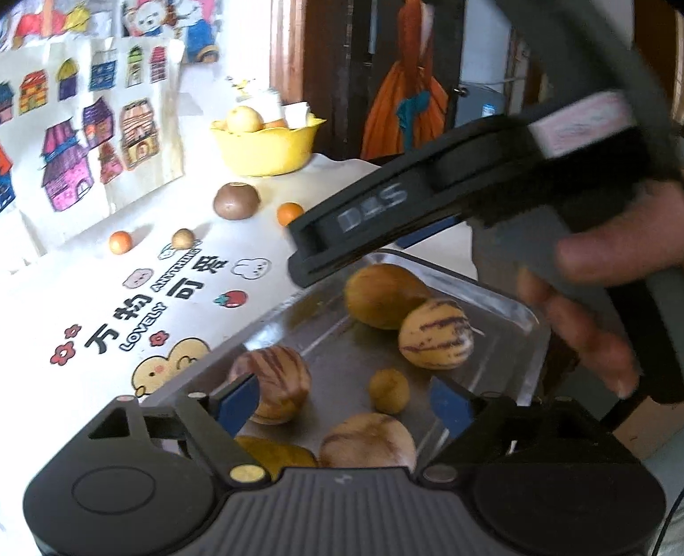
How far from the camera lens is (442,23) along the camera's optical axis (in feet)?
3.208

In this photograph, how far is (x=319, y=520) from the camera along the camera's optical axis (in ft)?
0.147

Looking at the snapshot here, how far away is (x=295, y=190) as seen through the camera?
52.2 centimetres

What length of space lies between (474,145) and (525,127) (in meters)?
0.020

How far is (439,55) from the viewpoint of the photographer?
1.066m

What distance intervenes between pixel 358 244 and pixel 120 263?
361 millimetres

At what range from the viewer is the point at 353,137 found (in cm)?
91.6

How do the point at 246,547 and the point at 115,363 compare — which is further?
the point at 115,363

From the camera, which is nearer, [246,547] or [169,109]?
[246,547]

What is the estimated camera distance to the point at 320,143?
800mm

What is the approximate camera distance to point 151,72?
1.221 feet

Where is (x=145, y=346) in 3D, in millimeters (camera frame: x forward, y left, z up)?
(239, 167, -56)

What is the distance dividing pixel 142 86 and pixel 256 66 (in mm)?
296

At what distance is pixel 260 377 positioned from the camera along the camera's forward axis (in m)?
0.170

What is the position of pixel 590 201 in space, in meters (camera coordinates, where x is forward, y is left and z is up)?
(0.092, -0.090, 0.029)

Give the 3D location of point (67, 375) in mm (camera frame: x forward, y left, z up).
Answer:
(198, 235, -78)

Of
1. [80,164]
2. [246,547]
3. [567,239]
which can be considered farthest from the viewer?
[80,164]

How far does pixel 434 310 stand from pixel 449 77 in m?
1.393

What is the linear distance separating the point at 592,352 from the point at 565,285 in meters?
0.031

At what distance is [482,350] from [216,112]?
2.064ft

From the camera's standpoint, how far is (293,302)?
0.896ft

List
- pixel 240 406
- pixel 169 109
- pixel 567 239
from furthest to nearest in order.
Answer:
pixel 169 109 > pixel 240 406 > pixel 567 239

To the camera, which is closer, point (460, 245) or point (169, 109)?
point (460, 245)
